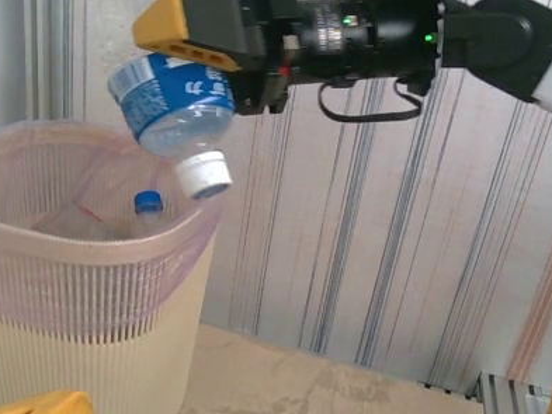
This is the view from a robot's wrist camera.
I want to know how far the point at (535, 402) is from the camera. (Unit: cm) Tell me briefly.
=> Roughly 76.5 cm from the viewpoint.
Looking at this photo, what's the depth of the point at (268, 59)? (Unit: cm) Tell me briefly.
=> Maybe 34.9 cm.
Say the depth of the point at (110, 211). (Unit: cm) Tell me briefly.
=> I'd estimate 66.9 cm.
